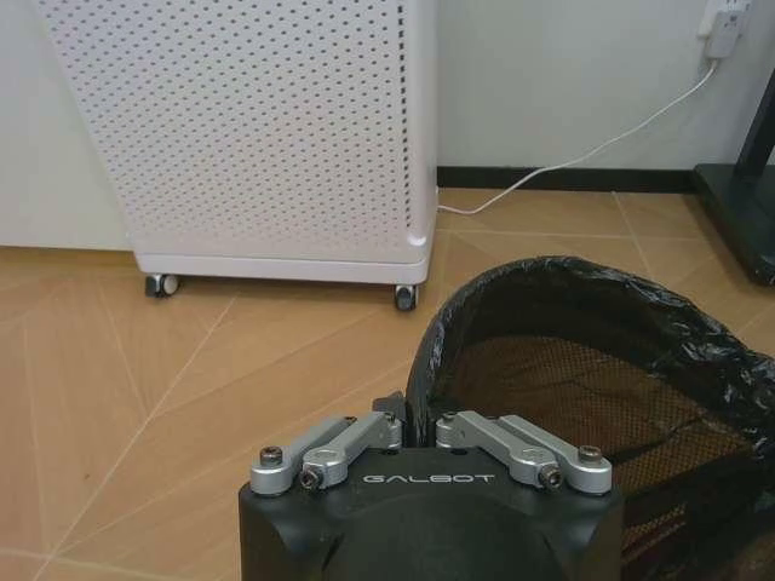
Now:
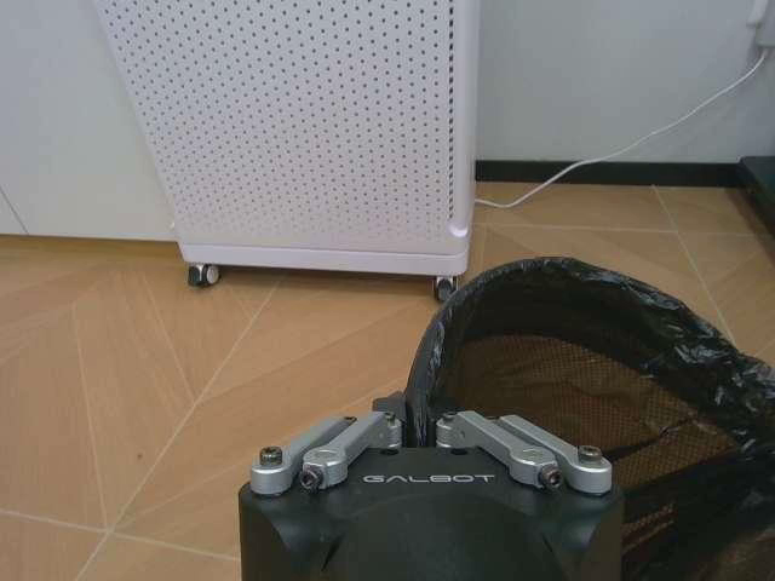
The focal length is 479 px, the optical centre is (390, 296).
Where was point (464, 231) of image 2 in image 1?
[422, 240]
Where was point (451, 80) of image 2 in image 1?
[403, 90]
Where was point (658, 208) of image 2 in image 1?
[616, 214]
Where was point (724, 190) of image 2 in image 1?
[680, 196]
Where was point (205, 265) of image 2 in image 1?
[162, 275]
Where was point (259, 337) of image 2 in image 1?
[217, 348]
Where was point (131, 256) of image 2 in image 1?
[87, 265]
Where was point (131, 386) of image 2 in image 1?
[81, 402]
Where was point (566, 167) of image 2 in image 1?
[527, 174]
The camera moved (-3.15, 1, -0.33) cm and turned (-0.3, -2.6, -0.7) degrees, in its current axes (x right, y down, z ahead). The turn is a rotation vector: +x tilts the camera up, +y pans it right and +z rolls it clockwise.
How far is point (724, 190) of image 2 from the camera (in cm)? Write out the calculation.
Same point in image 1: (680, 196)
Lens distortion: small
Without the rotation = (680, 196) rotated by (0.3, 2.6, 0.7) degrees = (712, 194)
Shift in x = 712 − 724 = -12 px
Pixels from centre = 712 − 390 = 322 px
Depth = (focal length × move right − pixels from centre × move ahead) / shift = (479 × (-3.15) − 322 × (-0.33)) / (-12) = (-1508.85 − (-106.26)) / (-12) = -1402.59 / (-12) = 116.9 cm
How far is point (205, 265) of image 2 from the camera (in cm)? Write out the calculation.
Same point in image 1: (162, 275)
Lens distortion: small
Without the rotation = (162, 275) rotated by (0.3, 2.6, 0.7) degrees = (188, 270)
Shift in x = 188 − 205 = -17 px
Pixels from centre = 188 − 390 = -202 px
Depth = (focal length × move right − pixels from centre × move ahead) / shift = (479 × (-3.15) − (-202) × (-0.33)) / (-17) = (-1508.85 − 66.66) / (-17) = -1575.51 / (-17) = 92.7 cm
